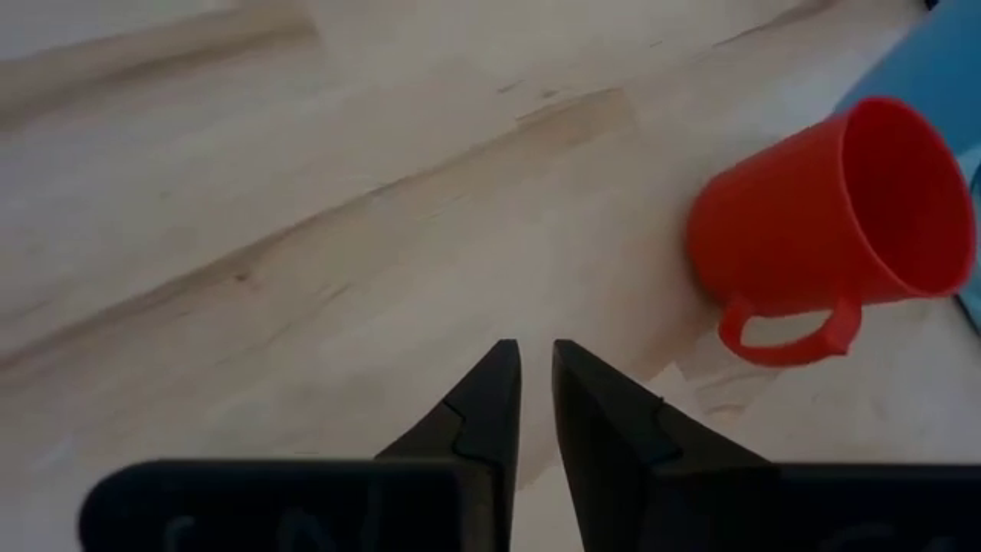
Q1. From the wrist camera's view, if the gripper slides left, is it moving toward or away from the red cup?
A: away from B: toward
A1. A

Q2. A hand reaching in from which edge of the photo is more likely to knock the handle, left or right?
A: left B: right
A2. B

